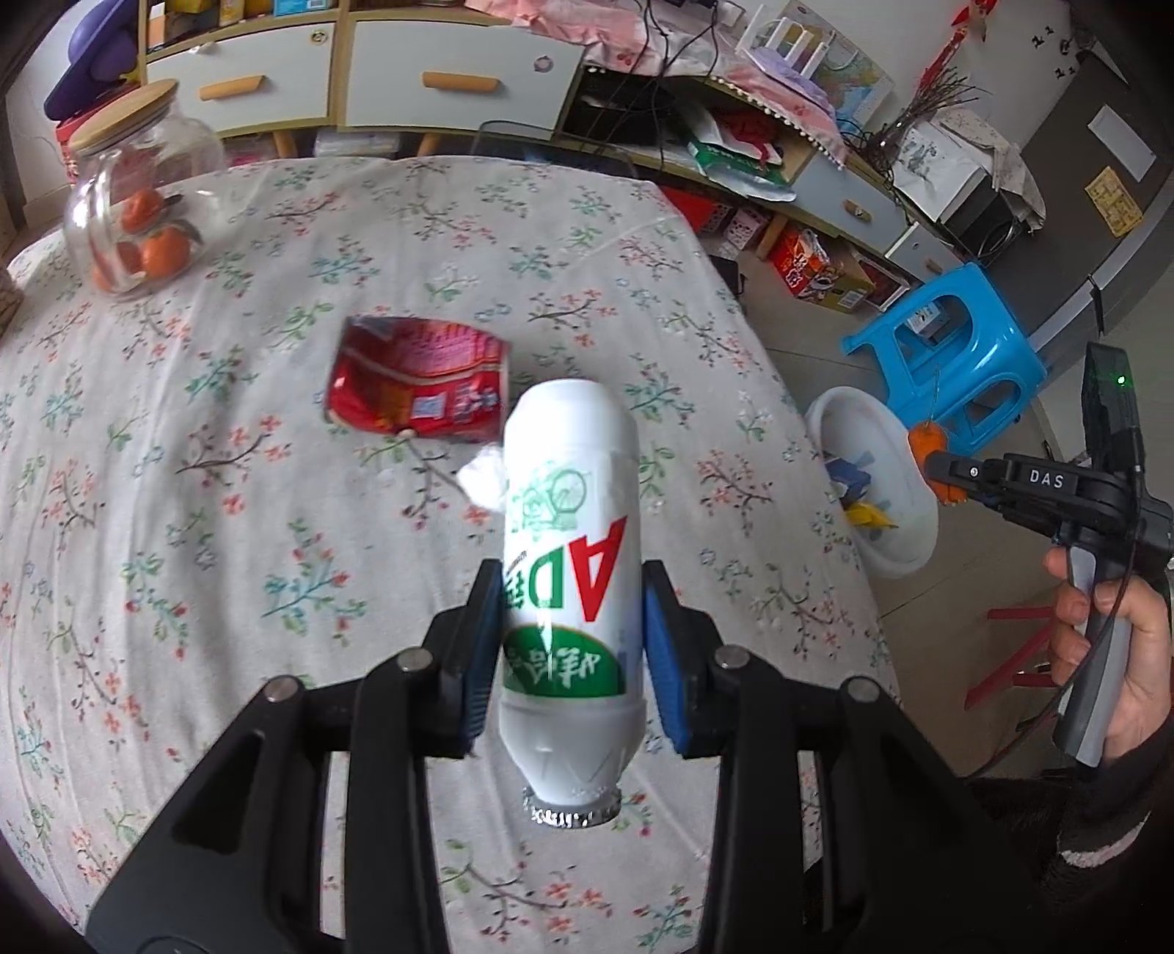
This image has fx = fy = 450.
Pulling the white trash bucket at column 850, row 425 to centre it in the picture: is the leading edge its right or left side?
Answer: Left.
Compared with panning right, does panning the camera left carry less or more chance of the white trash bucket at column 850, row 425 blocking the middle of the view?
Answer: Less.
